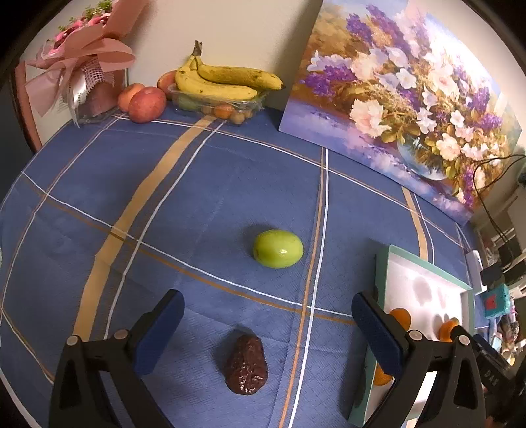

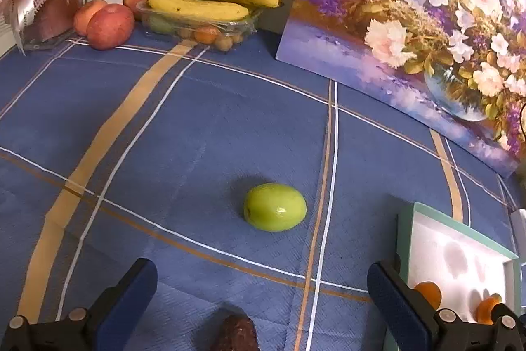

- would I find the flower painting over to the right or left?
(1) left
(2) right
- 2
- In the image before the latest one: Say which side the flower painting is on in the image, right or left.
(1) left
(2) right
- 2
